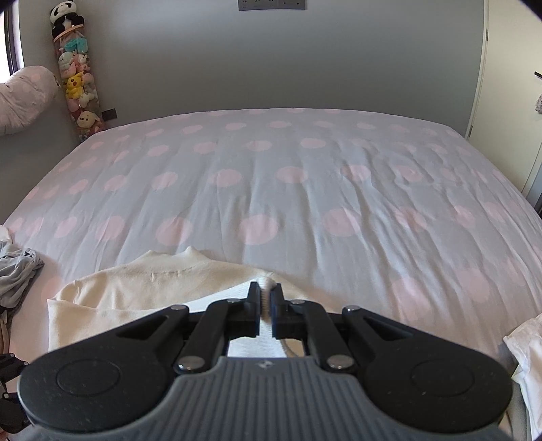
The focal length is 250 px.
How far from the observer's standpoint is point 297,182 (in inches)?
20.82

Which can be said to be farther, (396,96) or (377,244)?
(396,96)

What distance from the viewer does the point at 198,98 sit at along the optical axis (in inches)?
61.27

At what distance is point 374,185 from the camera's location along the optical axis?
51.7cm

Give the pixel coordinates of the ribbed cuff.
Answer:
(257, 343)

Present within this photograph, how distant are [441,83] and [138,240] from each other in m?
2.169

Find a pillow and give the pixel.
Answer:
(24, 98)

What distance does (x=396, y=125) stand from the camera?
81.6cm

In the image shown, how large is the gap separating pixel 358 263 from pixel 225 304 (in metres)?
0.315

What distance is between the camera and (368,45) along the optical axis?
4.190 feet

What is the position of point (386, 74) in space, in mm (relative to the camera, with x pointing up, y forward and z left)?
(1085, 1406, -818)

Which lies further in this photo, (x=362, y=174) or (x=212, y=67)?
(x=212, y=67)

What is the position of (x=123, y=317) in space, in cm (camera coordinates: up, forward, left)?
(-12.5, 30.3, 20.9)

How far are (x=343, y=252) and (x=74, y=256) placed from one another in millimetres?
501

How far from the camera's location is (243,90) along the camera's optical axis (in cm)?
152.4

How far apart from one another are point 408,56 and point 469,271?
1.731m

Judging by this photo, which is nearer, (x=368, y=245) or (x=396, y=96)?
(x=368, y=245)

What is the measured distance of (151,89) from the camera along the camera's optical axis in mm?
1484

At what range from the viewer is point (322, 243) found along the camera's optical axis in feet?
1.323

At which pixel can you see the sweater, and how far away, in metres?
(136, 288), 0.341 metres
